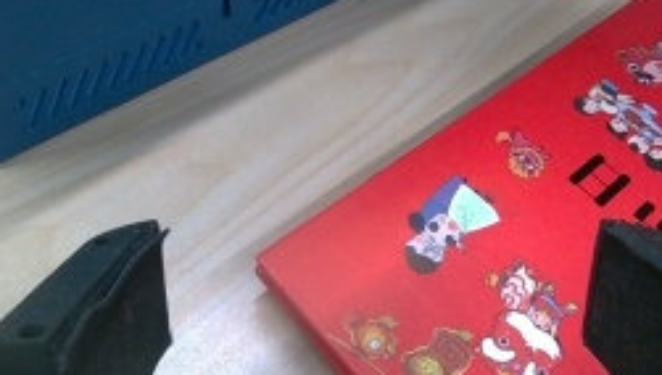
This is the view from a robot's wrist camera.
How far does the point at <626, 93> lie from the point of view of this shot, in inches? 7.2 in
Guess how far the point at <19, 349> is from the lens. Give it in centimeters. 6.1 cm
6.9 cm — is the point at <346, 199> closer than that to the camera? No
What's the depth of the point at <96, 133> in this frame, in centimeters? 18.1 cm
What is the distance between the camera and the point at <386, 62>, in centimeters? 21.5 cm
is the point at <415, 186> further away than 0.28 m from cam No
